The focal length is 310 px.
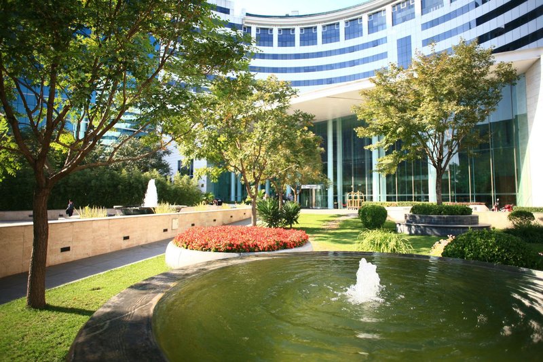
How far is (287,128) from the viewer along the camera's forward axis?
14719 mm

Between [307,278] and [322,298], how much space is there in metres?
0.94

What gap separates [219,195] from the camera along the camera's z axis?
54844 millimetres

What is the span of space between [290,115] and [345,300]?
12.5 m

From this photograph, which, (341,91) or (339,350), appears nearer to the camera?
(339,350)

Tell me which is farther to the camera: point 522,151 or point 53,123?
point 522,151

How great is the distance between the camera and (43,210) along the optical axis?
5055 millimetres

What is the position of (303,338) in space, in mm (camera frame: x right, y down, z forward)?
(319, 1560, 3045)

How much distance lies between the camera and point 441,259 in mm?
6488

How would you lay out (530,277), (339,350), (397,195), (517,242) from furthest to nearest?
(397,195) → (517,242) → (530,277) → (339,350)

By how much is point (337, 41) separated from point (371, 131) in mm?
41791

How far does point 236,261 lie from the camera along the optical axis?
6.22 m

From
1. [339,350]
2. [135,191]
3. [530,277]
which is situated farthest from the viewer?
[135,191]

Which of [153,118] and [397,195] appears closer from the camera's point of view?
[153,118]

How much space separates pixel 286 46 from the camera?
5656 cm

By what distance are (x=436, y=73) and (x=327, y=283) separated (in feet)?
51.6

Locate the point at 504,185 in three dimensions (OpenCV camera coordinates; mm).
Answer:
(22253, 453, 29328)

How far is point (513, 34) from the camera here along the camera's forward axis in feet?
128

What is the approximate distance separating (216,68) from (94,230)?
22.9 ft

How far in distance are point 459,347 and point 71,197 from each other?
29057 millimetres

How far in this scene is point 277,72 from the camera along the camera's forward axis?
56188 mm

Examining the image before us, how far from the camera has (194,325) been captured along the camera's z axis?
3.26 m

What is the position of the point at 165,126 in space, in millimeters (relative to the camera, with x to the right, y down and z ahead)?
(-2387, -1220, 6906)
